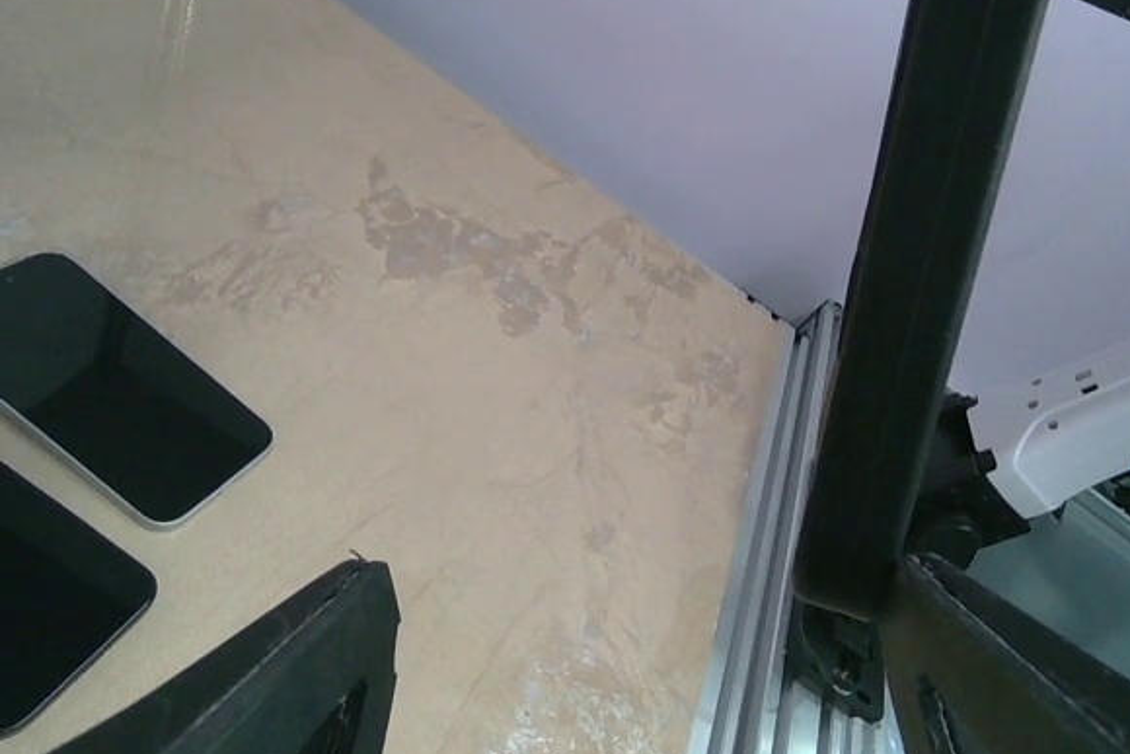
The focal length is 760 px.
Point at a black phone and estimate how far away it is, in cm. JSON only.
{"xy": [92, 378], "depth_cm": 34.1}
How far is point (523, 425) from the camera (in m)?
0.470
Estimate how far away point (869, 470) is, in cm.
8.9
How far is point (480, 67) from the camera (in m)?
0.728
